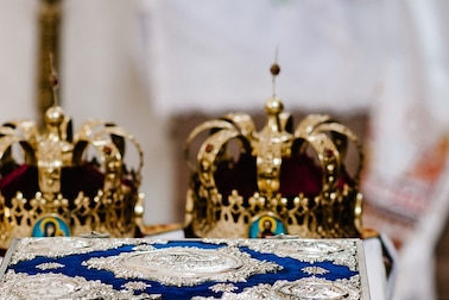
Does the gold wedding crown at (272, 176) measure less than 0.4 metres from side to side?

Yes

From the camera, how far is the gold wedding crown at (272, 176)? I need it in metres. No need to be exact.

Roughly 1.86 metres.

